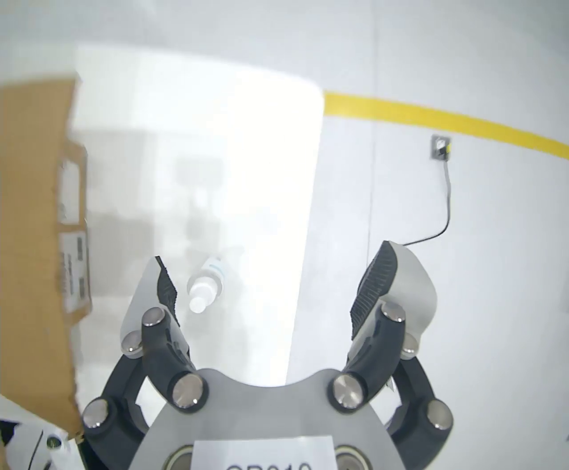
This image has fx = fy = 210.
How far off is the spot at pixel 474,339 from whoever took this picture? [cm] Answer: That's 116.1 cm.
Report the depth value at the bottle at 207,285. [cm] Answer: Its depth is about 21.7 cm.
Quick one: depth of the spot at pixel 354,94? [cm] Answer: It's roughly 91.9 cm from the lens.
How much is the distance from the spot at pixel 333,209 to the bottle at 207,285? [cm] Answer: About 79.0 cm.
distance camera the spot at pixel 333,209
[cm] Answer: I'd say 92.8 cm.
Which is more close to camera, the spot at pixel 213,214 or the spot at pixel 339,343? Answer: The spot at pixel 213,214.
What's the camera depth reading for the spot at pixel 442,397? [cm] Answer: The camera is 115.2 cm from the spot at pixel 442,397.
